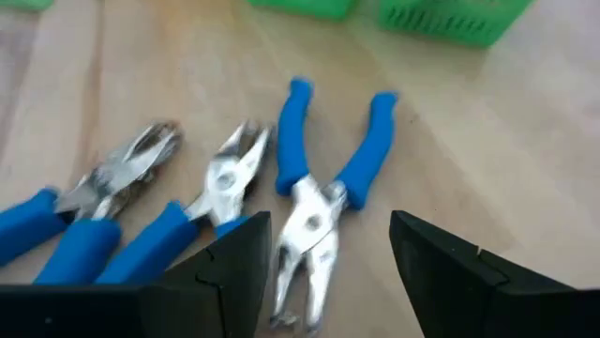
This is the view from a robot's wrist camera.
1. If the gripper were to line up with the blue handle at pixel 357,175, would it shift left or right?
right
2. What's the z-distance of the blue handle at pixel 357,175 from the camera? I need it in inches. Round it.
6
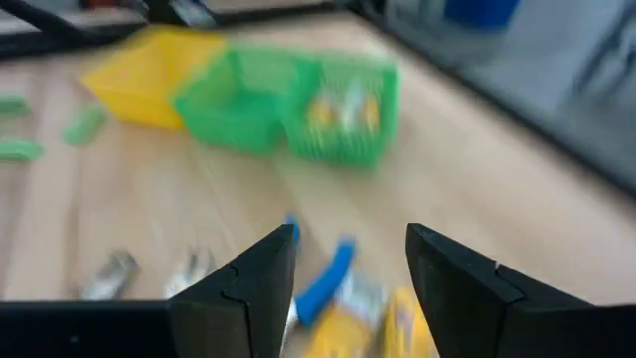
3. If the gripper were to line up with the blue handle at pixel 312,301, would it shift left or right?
left
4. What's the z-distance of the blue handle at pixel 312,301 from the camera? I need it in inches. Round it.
9
